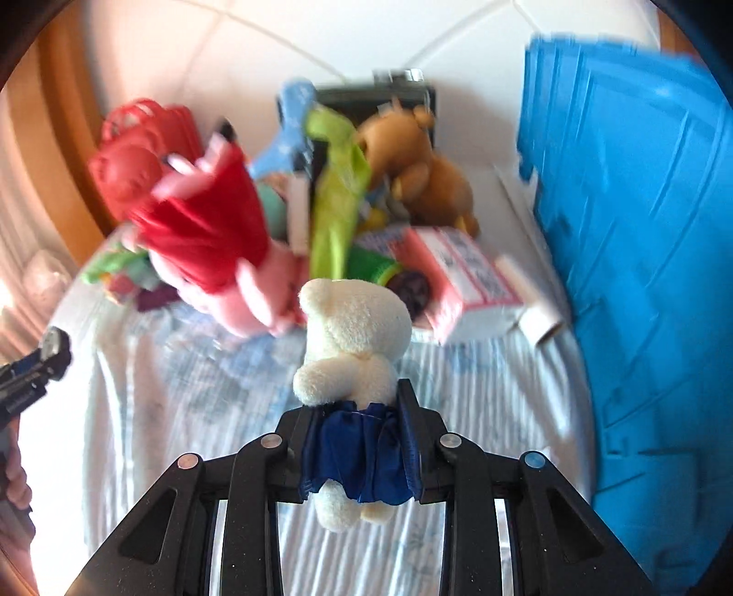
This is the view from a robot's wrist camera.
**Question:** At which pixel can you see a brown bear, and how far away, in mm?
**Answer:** (x=422, y=165), 286 millimeters

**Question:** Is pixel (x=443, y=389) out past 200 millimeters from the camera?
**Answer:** Yes.

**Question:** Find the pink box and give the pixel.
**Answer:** (x=463, y=280)

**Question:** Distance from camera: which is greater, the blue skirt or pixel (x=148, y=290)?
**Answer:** Pixel (x=148, y=290) is the more distant one.

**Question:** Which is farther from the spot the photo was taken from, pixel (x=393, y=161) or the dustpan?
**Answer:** I can't find the dustpan in this picture.

